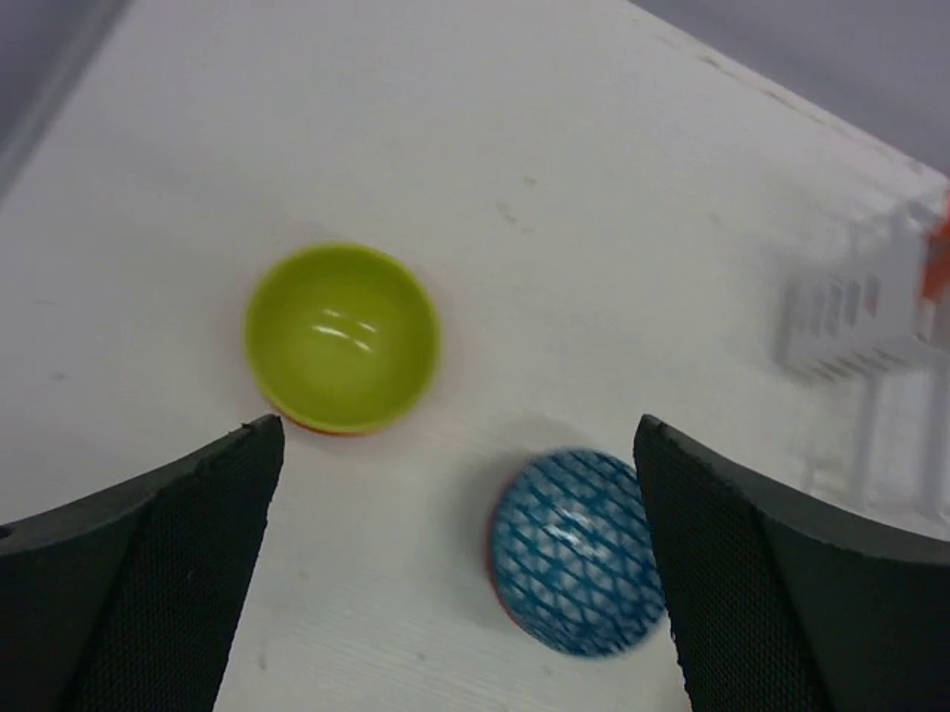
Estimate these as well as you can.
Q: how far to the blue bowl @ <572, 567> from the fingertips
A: approx. 22.0 centimetres
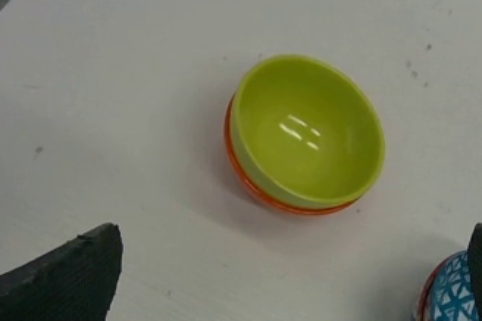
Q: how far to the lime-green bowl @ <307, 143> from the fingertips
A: approx. 28.1 centimetres
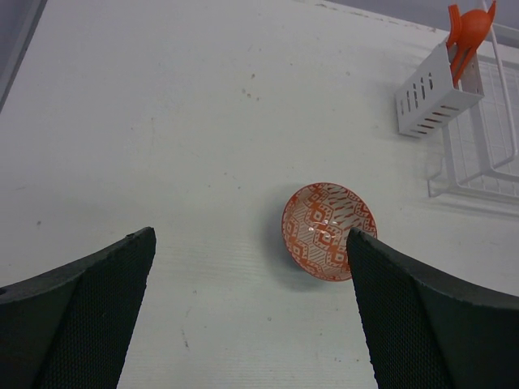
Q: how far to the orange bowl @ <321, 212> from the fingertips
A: approx. 27.7 centimetres
